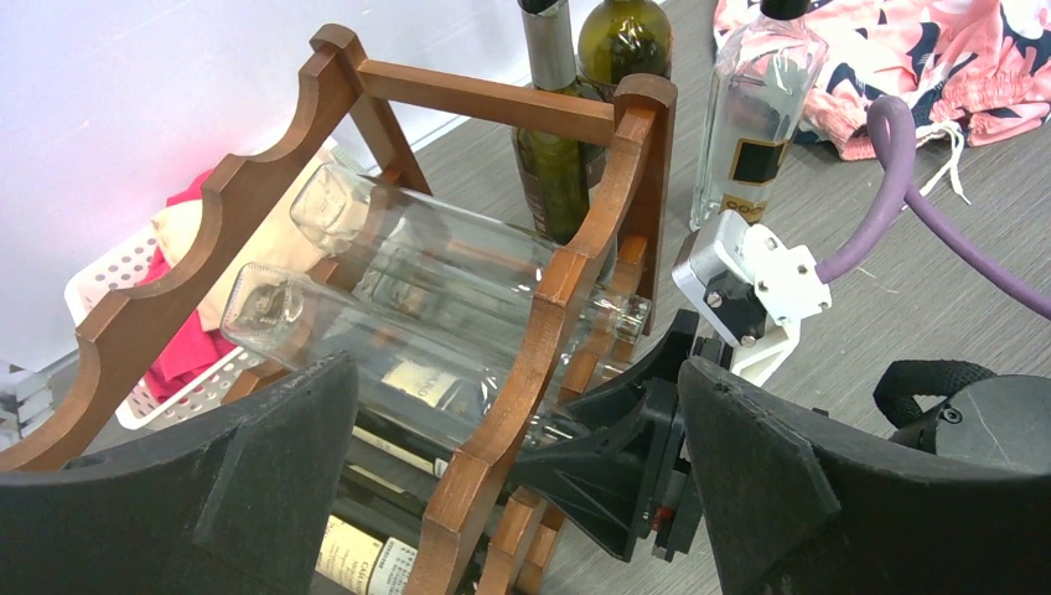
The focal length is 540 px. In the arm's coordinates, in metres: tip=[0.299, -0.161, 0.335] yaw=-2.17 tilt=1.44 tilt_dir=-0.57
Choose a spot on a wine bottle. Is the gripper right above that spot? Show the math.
Wine bottle: at (559, 161)
Going straight down, the gripper lands at: (566, 483)
Gap right in the picture ≈ 0.004 m
Gap up in the picture ≈ 0.217 m
Picture right, in the arm's axes = (cos(yaw), sin(yaw)) = (cos(-2.17), sin(-2.17)) = (-0.564, -0.826)
Picture up, in the arm's axes = (-sin(yaw), cos(yaw)) = (0.826, -0.564)
Move = gap right × picture right + gap up × picture up = 0.004 × (-0.564, -0.826) + 0.217 × (0.826, -0.564) = (0.177, -0.126) m
New position = tip + move = (0.299, -0.161) + (0.177, -0.126) = (0.476, -0.287) m
Length of the move = √(0.177² + (-0.126)²) = 0.217 m
Lined up (within 0.02 m)? 0.217 ≥ 0.02, so no
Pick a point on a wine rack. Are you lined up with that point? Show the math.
Wine rack: at (352, 86)
Going straight down, the gripper lands at: (566, 483)
Gap right in the picture ≈ -0.126 m
Gap up in the picture ≈ 0.245 m
Picture right, in the arm's axes = (cos(yaw), sin(yaw)) = (cos(-2.17), sin(-2.17)) = (-0.564, -0.826)
Picture up, in the arm's axes = (-sin(yaw), cos(yaw)) = (0.826, -0.564)
Move = gap right × picture right + gap up × picture up = -0.126 × (-0.564, -0.826) + 0.245 × (0.826, -0.564) = (0.273, -0.034) m
New position = tip + move = (0.299, -0.161) + (0.273, -0.034) = (0.572, -0.195) m
Length of the move = √(0.273² + (-0.034)²) = 0.275 m
Lined up (within 0.02 m)? 0.275 ≥ 0.02, so no
